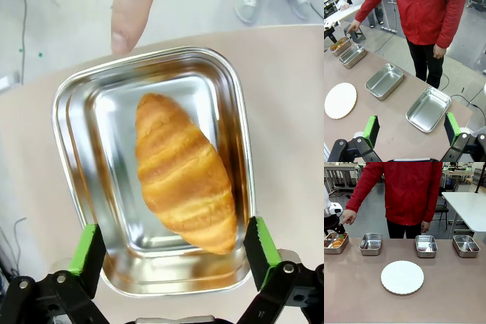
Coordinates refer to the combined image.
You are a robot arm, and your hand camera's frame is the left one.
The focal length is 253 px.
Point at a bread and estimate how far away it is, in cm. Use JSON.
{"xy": [181, 174], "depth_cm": 17.4}
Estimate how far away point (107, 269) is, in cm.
20.2
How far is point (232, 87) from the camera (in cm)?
14.6
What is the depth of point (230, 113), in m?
0.17
